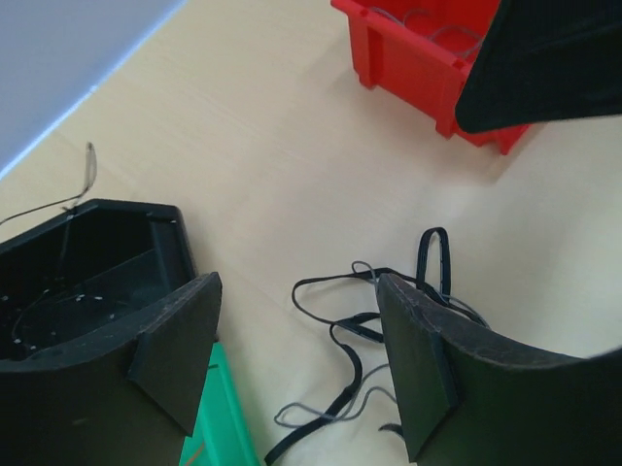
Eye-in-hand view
What's the camera depth reading for the surface at 500,442?
a) 60mm
b) 33mm
Answer: a) 60mm
Say whether the surface at 333,104 sits closer to the lens than the surface at 259,323 does.
a) No
b) Yes
Answer: a) No
what is distance between the surface at 348,237 and the surface at 134,306
a) 102mm
b) 184mm
Answer: b) 184mm
Please report how much more distance separates the camera from the surface at 89,16 than from the surface at 331,416.
a) 82mm
b) 140mm
c) 237mm
d) 401mm
Answer: b) 140mm
The surface at 348,237 — depth?
a) 660mm
b) 145mm
c) 68mm
d) 309mm
Answer: d) 309mm
Is the surface at 134,306 more distant from the camera than 600mm?
a) Yes
b) No
Answer: b) No
I'm wondering how far the surface at 259,323 is from the surface at 500,442.
a) 502mm
b) 123mm
c) 248mm
d) 61mm
Answer: c) 248mm
Estimate the distance that separates the surface at 89,16 and the surface at 331,416.
a) 460mm
b) 948mm
Answer: a) 460mm
